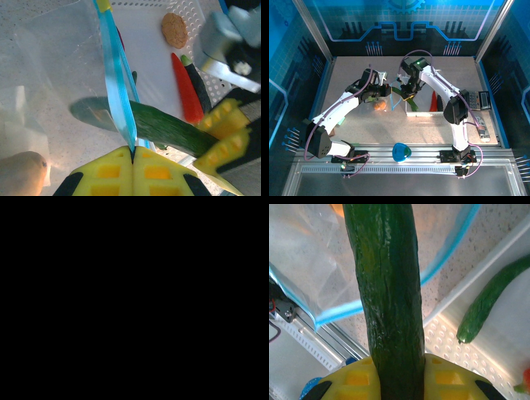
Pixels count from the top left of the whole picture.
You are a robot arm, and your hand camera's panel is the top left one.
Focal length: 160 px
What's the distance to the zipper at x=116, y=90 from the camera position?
9.4 centimetres
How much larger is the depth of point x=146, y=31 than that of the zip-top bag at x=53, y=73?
11.3 centimetres
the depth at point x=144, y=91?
33.8 centimetres
